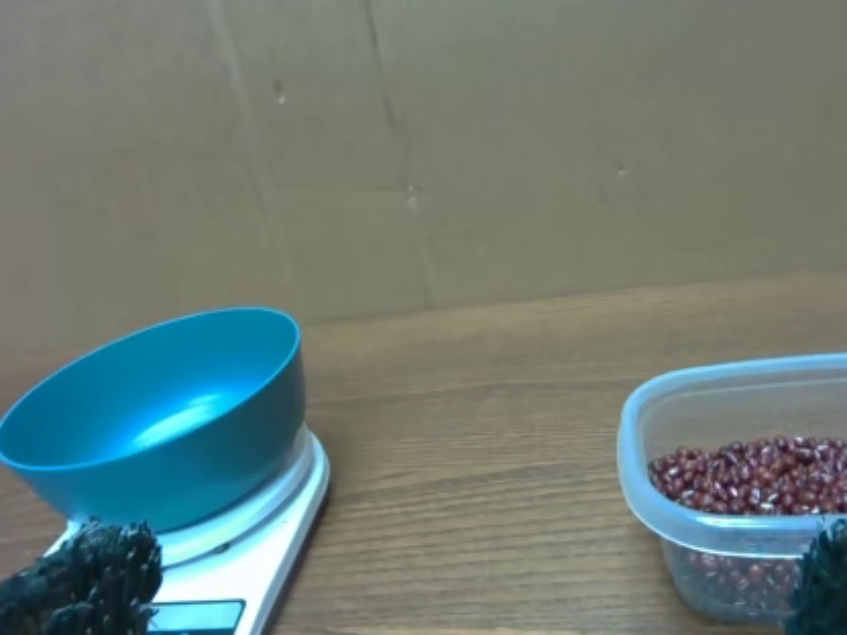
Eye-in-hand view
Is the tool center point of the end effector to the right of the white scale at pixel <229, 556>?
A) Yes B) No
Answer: A) Yes
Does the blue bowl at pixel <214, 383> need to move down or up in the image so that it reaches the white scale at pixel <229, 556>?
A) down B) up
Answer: A) down
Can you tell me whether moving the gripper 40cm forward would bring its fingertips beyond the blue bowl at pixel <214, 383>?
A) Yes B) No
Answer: A) Yes
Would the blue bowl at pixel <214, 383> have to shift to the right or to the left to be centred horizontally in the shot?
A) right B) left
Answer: A) right
